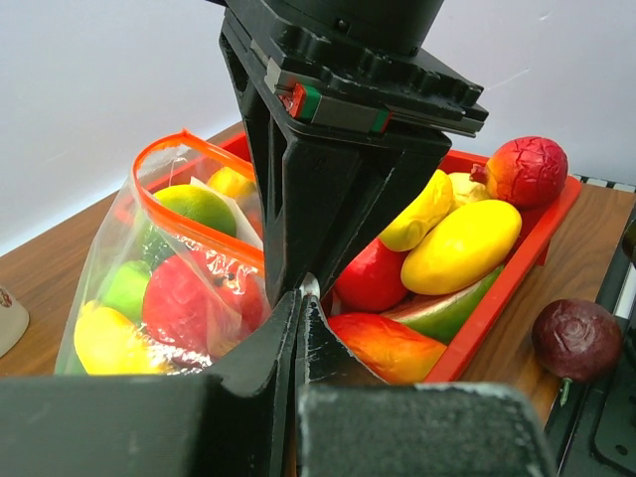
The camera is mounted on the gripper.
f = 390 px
Along the gripper's pointing direction, would the yellow-green fruit located at (471, 242) lie beyond a 5 centimetres advance? Yes or no? Yes
tcp to the red tray located at (542, 223) along the approach axis, how far
Give it in cm. Round it. Say it as you would aloud. Fourteen centimetres
How far left or right of the fingertips is the yellow-green fruit located at (471, 242) in cm? Round it. Say it as you would aloud. Right: thirteen centimetres
How far laterally do the gripper fingers have to travel to be aligned with the red tray located at (542, 223) in cm? Round it. Say it as you would aloud. Right: nineteen centimetres
